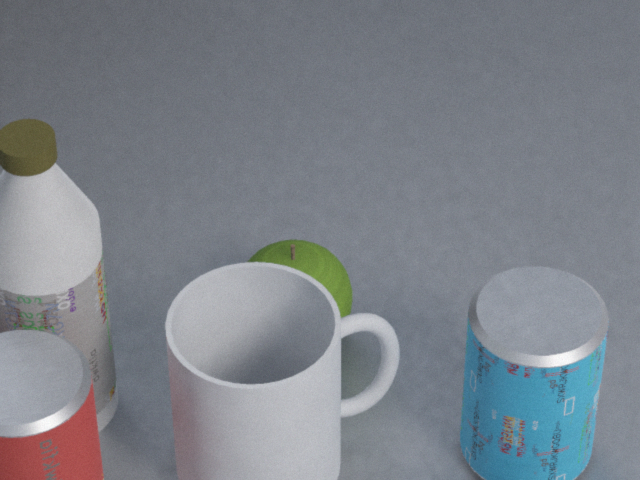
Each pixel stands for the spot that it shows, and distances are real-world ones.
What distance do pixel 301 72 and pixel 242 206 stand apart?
0.139m

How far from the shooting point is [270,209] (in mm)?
1311

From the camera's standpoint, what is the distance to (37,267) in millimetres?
1074

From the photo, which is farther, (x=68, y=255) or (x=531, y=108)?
(x=531, y=108)

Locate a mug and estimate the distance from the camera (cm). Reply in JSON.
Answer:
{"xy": [264, 346], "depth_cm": 115.8}

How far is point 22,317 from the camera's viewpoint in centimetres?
110.0

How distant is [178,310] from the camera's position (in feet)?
3.605

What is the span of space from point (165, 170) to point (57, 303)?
259 millimetres

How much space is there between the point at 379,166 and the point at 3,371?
0.361 m

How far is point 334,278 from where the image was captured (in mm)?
1189

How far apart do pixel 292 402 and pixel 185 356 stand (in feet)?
0.291

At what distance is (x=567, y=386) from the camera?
1.083 meters

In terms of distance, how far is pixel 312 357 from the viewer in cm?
114.6

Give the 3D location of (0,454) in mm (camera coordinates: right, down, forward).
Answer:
(-161, 108, 1046)

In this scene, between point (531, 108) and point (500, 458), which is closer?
point (500, 458)

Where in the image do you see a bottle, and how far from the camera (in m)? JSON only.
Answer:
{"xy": [53, 255], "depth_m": 1.074}

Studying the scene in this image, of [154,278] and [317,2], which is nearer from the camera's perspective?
[154,278]

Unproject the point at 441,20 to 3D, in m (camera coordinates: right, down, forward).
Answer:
(0.085, -0.154, 1.451)

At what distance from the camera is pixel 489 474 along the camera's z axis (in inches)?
44.88
